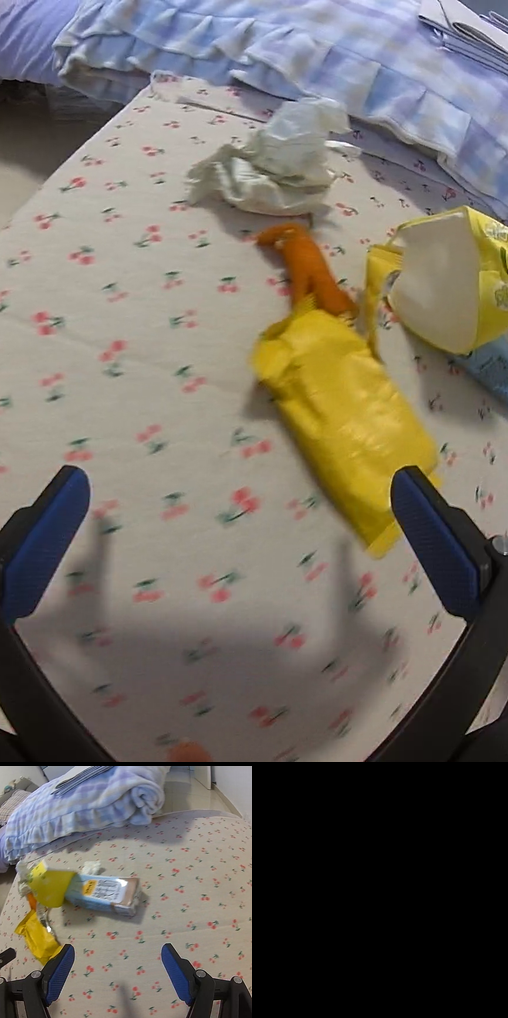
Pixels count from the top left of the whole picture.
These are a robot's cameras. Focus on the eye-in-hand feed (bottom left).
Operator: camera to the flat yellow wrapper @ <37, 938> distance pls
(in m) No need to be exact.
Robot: 0.21 m
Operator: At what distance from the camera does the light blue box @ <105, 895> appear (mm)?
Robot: 199 mm
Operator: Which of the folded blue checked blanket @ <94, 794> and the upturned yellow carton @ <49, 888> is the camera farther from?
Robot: the folded blue checked blanket
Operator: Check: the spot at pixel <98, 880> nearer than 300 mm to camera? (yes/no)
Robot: yes
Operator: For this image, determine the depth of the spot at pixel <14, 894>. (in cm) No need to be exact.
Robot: 32 cm
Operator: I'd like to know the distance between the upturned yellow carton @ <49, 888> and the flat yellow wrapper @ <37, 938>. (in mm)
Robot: 103 mm
